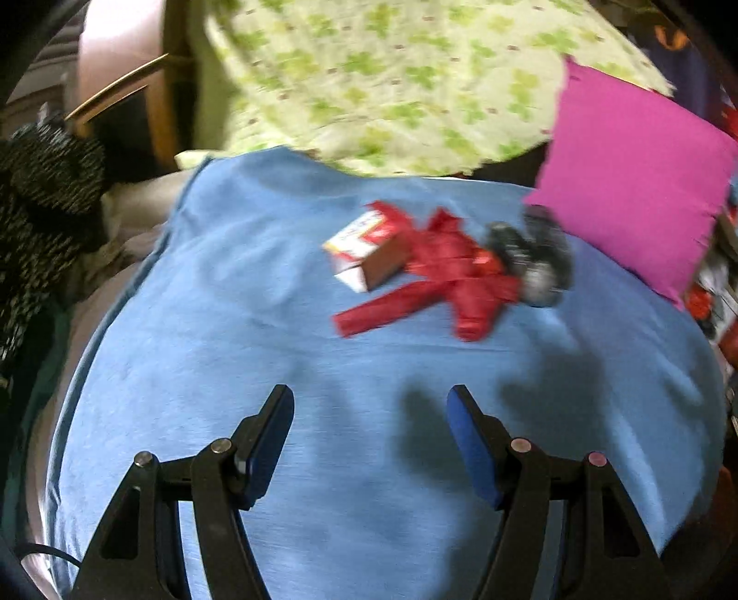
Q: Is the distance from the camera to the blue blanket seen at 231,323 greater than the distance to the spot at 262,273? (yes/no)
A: no
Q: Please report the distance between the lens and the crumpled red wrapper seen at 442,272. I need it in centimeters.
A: approx. 23.4 centimeters
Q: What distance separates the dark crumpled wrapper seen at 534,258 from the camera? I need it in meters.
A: approx. 0.246 meters
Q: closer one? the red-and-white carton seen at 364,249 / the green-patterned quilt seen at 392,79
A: the red-and-white carton
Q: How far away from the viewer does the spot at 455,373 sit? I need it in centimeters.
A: approx. 21.0 centimeters
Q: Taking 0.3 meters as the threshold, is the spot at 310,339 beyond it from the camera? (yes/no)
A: no
